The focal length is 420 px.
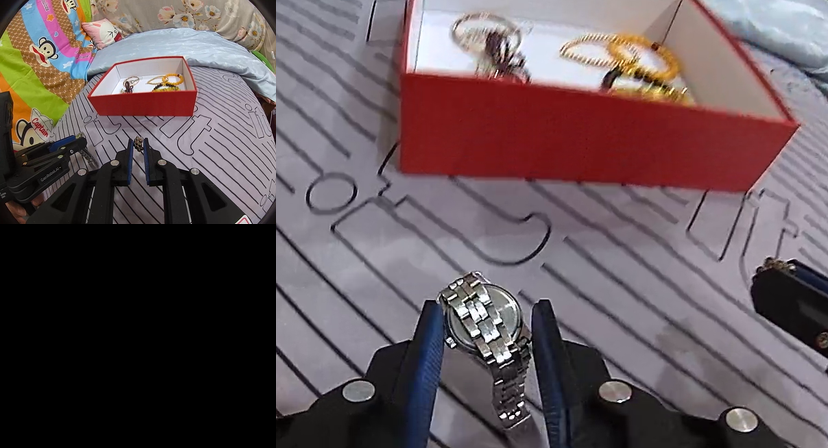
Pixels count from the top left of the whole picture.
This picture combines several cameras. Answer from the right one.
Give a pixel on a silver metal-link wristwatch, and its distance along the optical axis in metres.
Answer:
(489, 332), 0.121 metres

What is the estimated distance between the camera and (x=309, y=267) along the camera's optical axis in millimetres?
163

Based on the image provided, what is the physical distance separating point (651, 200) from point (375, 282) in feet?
0.517

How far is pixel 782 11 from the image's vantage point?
509mm

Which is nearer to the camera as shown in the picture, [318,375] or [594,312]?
[318,375]

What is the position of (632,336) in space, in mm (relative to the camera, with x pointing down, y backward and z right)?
(53, -193, 39)

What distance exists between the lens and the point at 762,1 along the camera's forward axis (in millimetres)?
500

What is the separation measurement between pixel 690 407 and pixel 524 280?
0.101 m

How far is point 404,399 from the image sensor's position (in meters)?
0.075

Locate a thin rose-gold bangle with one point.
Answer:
(485, 24)

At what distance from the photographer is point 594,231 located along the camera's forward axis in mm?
219

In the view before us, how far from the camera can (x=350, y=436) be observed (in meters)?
0.063

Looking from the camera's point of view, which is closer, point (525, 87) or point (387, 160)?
point (525, 87)

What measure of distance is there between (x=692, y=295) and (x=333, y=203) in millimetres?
189

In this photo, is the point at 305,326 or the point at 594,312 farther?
the point at 594,312

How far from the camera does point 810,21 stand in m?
0.560

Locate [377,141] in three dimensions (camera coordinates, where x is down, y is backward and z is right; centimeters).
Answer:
(-4.5, -21.3, -9.5)

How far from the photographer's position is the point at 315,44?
0.806 ft

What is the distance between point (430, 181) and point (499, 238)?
4.7 cm
